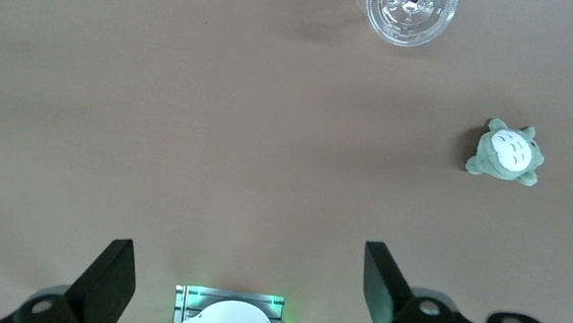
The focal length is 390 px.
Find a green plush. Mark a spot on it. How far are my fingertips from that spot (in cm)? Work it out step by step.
Where the fingertips would meet: at (253, 251), depth ≈ 16.4 cm
Green plush: at (507, 154), depth ≈ 55.8 cm
Forward = object depth - fingertip depth = 55.8 - 16.4 = 39.4 cm
Right of the fingertips ≈ 33.8 cm
Down from the fingertips ≈ 0.7 cm
Distance = sqrt(forward^2 + right^2 + down^2) = sqrt(39.4^2 + 33.8^2 + 0.7^2) = 51.9 cm
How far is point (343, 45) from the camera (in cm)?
56.9
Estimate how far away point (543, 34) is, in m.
0.571
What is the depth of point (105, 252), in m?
0.136
